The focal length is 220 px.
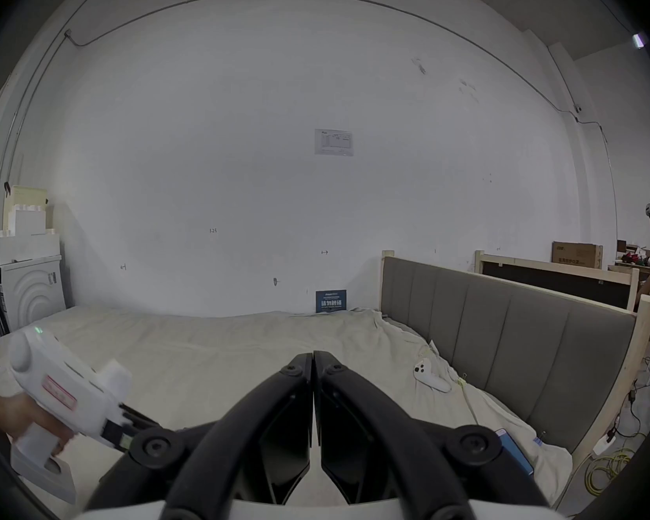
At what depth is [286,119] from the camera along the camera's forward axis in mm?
1096

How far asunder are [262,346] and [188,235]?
73.9 cm

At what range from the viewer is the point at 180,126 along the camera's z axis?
96.8 centimetres

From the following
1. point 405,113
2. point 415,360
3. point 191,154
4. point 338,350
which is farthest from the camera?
point 405,113

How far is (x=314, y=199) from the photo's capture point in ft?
3.862

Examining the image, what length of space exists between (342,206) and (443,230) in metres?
0.709

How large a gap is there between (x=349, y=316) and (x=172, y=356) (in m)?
0.817

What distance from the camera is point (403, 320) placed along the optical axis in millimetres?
907

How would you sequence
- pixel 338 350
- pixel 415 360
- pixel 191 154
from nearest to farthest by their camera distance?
pixel 415 360
pixel 338 350
pixel 191 154

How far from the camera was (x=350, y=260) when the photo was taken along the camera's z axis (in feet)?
4.092

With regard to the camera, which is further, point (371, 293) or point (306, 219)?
point (371, 293)

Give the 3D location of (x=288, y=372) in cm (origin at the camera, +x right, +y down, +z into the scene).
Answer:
(-1.5, 4.7, 8.4)

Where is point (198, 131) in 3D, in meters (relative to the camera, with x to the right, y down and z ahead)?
(-0.716, -0.738, 1.000)

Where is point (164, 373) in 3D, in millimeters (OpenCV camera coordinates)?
(-488, 354, 510)

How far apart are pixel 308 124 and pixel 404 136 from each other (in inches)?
24.25

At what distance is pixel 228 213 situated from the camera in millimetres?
1094

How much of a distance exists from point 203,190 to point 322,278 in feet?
2.688

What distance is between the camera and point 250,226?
1.125m

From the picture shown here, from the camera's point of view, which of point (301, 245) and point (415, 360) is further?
point (301, 245)

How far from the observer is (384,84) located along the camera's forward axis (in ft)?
3.860

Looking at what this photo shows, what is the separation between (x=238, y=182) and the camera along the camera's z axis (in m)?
1.087

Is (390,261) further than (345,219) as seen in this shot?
No

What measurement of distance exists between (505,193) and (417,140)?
3.213ft
